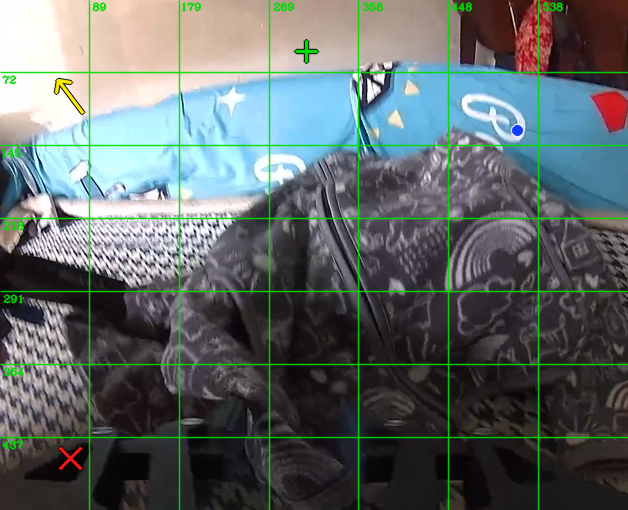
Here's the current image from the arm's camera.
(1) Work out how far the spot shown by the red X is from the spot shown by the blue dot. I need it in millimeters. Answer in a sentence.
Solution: Between the spot shown by the red X and the spot shown by the blue dot, the distance is 540 mm.
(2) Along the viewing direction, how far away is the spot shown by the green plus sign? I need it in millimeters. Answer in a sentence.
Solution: The camera sees the spot shown by the green plus sign at a depth of 1193 mm.
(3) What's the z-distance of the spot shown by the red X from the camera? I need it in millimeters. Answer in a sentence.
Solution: The distance between the lens and the spot shown by the red X is 66 mm.
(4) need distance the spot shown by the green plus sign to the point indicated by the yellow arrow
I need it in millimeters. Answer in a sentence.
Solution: The actual distance between the spot shown by the green plus sign and the point indicated by the yellow arrow is close to 741 mm.
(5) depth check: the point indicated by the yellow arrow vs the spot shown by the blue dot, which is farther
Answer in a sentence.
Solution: Between the point indicated by the yellow arrow and the spot shown by the blue dot, the greater distance from the camera belongs to the point indicated by the yellow arrow.
